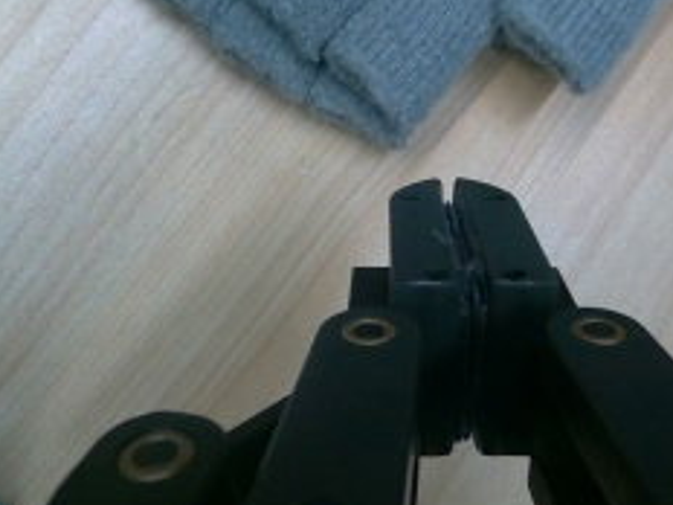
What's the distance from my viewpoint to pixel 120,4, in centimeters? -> It's 14.5 centimeters away.
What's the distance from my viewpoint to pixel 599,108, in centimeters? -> It's 15.5 centimeters away.
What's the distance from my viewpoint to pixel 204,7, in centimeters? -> It's 13.9 centimeters away.
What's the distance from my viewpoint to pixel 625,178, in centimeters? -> It's 15.4 centimeters away.
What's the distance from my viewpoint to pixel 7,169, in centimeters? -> It's 14.0 centimeters away.
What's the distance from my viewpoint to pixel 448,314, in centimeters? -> It's 8.3 centimeters away.
